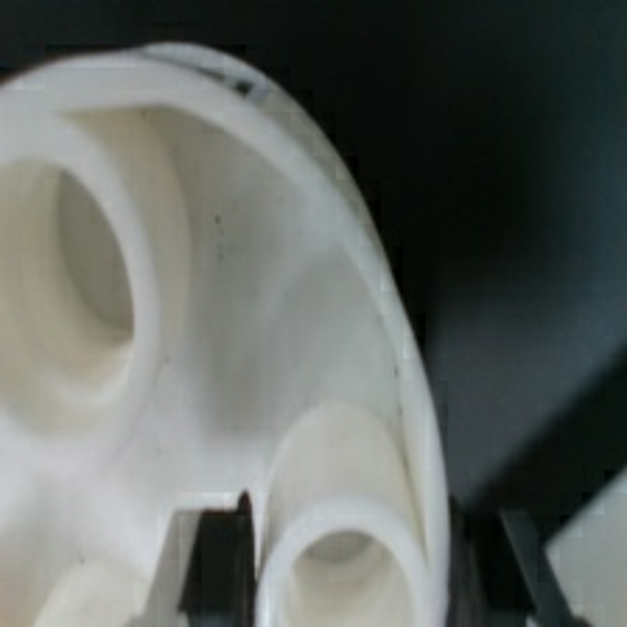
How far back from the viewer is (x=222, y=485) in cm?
8.9

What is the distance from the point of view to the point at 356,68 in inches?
3.50

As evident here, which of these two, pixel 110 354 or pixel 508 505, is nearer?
pixel 110 354

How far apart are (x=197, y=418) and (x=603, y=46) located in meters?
0.091

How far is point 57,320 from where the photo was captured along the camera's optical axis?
0.076 meters

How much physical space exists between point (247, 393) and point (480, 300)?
0.053m

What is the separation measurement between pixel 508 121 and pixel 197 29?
63 mm

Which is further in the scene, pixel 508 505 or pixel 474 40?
pixel 508 505

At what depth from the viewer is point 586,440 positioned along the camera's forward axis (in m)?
0.106

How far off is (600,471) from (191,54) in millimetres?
108

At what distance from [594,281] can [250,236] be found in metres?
0.076

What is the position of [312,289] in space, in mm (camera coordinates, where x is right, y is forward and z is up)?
(-1, 80, 2)

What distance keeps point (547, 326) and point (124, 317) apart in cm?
8.9

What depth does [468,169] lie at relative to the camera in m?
0.093

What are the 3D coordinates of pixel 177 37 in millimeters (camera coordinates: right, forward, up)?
(-28, 87, 30)

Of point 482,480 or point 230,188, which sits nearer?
point 230,188

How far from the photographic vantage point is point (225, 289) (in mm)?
81

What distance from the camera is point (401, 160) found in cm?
9.2

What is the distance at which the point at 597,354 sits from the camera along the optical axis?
10.2 cm

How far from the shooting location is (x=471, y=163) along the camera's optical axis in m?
0.093

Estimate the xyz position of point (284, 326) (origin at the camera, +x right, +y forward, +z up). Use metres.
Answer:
(-0.006, 0.082, -0.002)
